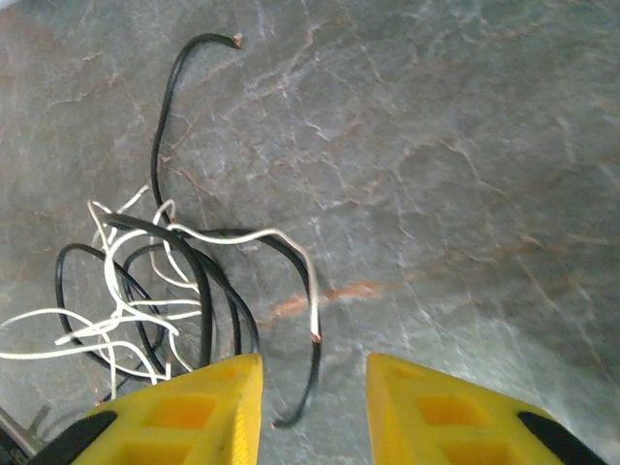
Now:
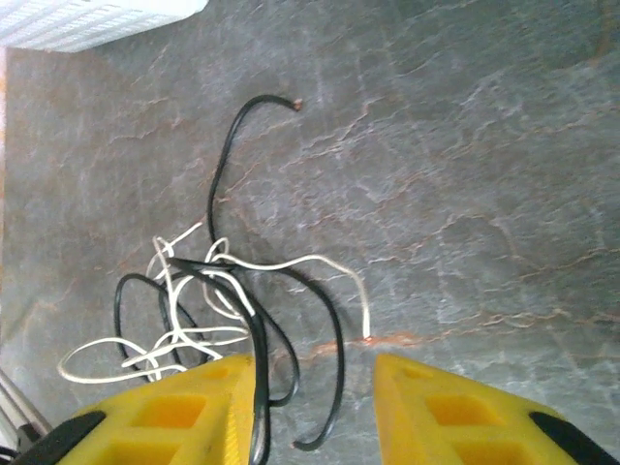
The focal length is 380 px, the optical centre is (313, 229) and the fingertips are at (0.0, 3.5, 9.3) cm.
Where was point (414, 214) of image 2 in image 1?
[368, 149]
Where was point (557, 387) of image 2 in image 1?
[528, 323]
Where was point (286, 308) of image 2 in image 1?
[240, 269]
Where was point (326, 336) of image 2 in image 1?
[284, 295]
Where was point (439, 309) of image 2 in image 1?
[400, 252]
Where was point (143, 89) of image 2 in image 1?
[76, 45]
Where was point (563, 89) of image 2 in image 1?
out of view
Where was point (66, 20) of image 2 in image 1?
out of view
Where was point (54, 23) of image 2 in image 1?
out of view
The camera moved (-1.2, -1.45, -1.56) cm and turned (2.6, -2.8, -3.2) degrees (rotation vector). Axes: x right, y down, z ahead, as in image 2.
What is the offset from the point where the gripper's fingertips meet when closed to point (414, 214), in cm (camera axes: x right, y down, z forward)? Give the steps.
Same point in image 1: (368, 149)
Lens distortion: small
With the camera's turn undone = (368, 149) rotated by (-2.6, 2.8, 3.2) degrees = (390, 170)
Disparity in y = 170 - 214 = -44 px
Pixels from centre = 170 - 229 = -59 px
Depth = (focal length * move down - pixels from centre * move ahead) / disparity = (380 * (-1.45) - (-59) * (-1.56)) / (-44) = (-551 - 92.04) / (-44) = -643.04 / (-44) = 14.6 cm
Right of the camera = (x - centre x) * depth / focal length = (414 - 313) * 14.6 / 380 = 3.9 cm
Down from the camera = (y - centre y) * depth / focal length = (214 - 229) * 14.6 / 380 = -0.6 cm
Offset = (right, down, depth) - fingertips = (3.9, -0.6, 14.6) - (0.0, 3.5, 9.3) = (3.9, -4.1, 5.3) cm
Between the fingers? no
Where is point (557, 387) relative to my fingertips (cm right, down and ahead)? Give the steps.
Same point in image 1: (528, 323)
Lens distortion: small
With the camera's turn undone = (528, 323) rotated by (-2.6, 2.8, 3.2) degrees = (550, 358)
Disparity in y = 358 - 387 = -29 px
Pixels from centre = 358 - 229 = 129 px
Depth = (focal length * move down - pixels from centre * move ahead) / disparity = (380 * (-1.45) - 129 * (-1.56)) / (-29) = (-551 - (-201.24)) / (-29) = -349.76 / (-29) = 12.1 cm
Right of the camera = (x - centre x) * depth / focal length = (557 - 313) * 12.1 / 380 = 7.8 cm
Down from the camera = (y - centre y) * depth / focal length = (387 - 229) * 12.1 / 380 = 5.0 cm
Offset = (right, down, depth) - fingertips = (7.8, 5.0, 12.1) - (0.0, 3.5, 9.3) = (7.8, 1.5, 2.8) cm
Between the fingers? no
